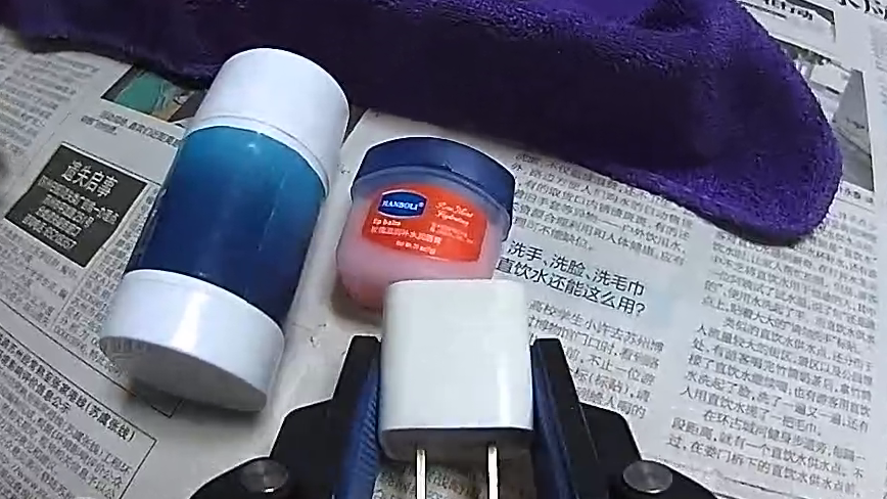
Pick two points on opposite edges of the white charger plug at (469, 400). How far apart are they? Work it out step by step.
Real size ≈ 2.6 cm
Opposite edges: (380, 398), (532, 403)
Apparent size = √((532 − 380)² + (403 − 398)²) = 152 px
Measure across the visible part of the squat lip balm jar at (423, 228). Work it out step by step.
Real size ≈ 3.3 cm
Opposite edges: (348, 212), (502, 246)
Apparent size = √((502 − 348)² + (246 − 212)²) = 158 px
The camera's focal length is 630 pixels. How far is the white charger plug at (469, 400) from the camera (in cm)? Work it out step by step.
Depth = focal length × real size / apparent size = 630 × 2.6 / 152 = 10.8 cm
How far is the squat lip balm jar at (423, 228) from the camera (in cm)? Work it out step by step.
Depth = focal length × real size / apparent size = 630 × 3.3 / 158 = 13.2 cm
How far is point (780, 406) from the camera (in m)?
0.121
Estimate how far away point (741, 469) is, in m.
0.114
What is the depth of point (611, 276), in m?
0.143
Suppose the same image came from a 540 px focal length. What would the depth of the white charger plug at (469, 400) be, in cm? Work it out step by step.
Depth = focal length × real size / apparent size = 540 × 2.6 / 152 = 9.2 cm
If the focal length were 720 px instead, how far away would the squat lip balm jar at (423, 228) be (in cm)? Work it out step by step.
Depth = focal length × real size / apparent size = 720 × 3.3 / 158 = 15.0 cm
